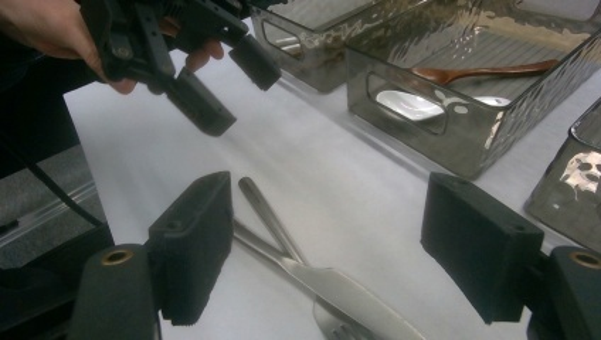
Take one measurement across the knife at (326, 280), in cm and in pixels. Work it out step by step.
Real size ≈ 2.1 cm
Edge pixels: (317, 295), (335, 269)
Size in the image = √((335 - 317)² + (295 - 269)²) = 32 px
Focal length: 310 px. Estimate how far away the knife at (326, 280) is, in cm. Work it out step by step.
Depth = focal length · real size / size in the image = 310 · 2.1 / 32 = 20.3 cm
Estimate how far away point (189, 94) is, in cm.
17.7
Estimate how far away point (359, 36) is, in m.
0.296
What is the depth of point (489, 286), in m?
0.074
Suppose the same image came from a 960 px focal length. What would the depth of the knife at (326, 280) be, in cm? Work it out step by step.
Depth = focal length · real size / size in the image = 960 · 2.1 / 32 = 63.0 cm
